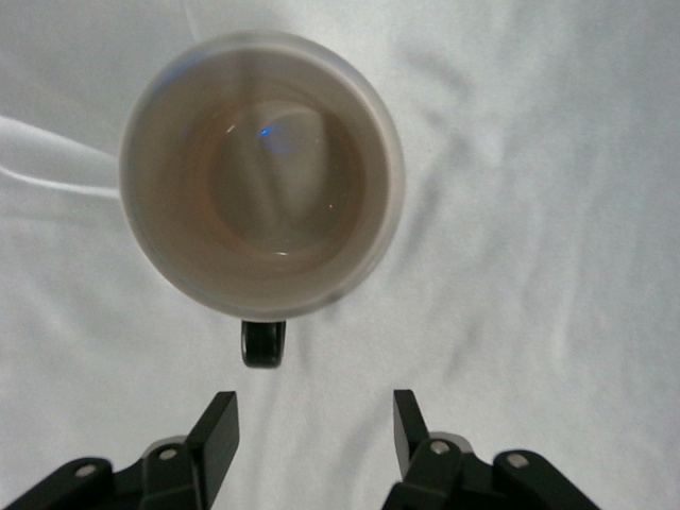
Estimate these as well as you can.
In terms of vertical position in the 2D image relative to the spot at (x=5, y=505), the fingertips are further up.
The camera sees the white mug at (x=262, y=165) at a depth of 205 millimeters.
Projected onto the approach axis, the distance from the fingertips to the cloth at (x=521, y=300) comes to 79 millimeters.
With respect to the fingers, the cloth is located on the right.
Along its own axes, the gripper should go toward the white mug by 28 millimeters left and 100 millimeters up.
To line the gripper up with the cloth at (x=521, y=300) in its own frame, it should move 116 millimeters right and 25 millimeters up.
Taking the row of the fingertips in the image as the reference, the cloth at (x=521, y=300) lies above it.
